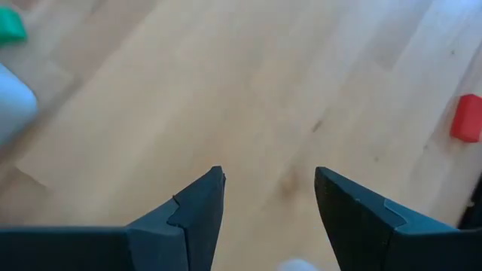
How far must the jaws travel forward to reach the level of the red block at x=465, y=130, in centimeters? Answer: 22.1
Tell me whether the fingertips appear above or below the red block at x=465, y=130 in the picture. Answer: below
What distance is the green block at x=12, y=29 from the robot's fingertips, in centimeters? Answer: 30.1
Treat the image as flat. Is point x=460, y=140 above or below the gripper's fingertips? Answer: above
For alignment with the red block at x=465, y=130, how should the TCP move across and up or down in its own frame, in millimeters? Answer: right 296; down 48
